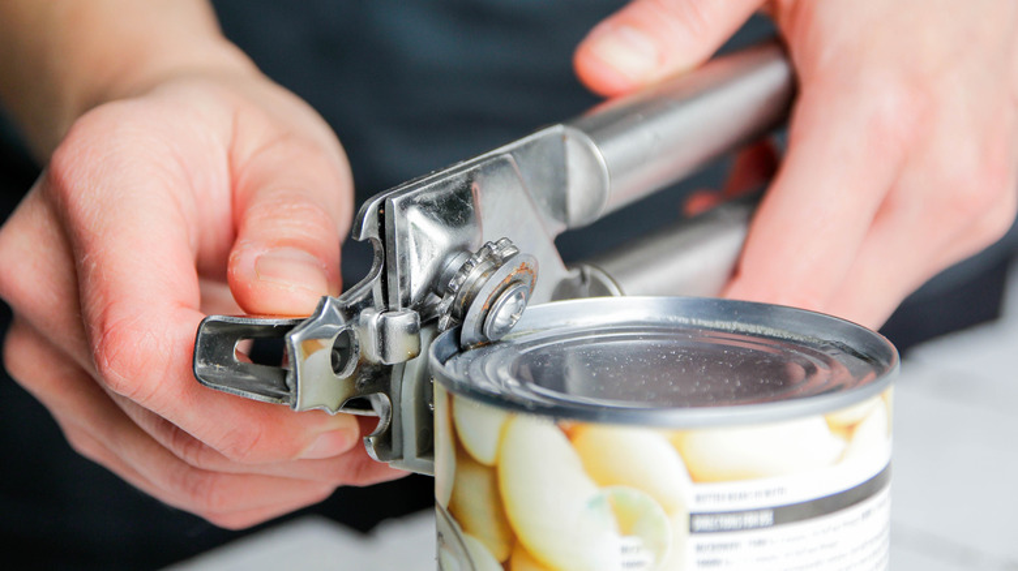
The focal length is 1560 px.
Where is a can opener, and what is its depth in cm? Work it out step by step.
Pixel: (507, 247)
Edge pixels: (251, 398), (788, 85)
Size in the image = √((788 - 251)² + (398 - 85)²) = 622 px
Actual size ≈ 10.8 cm
Distance = focal length · actual size / size in the image = 1560 · 10.8 / 622 = 27.1 cm
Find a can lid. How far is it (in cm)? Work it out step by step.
Pixel: (668, 360)
Edge pixels: (433, 364), (895, 360)
Size in the image = √((895 - 433)² + (364 - 360)²) = 462 px
Actual size ≈ 7.4 cm
Distance = focal length · actual size / size in the image = 1560 · 7.4 / 462 = 25.0 cm
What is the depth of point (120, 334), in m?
0.28
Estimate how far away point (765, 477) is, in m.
0.22
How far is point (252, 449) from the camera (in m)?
0.30
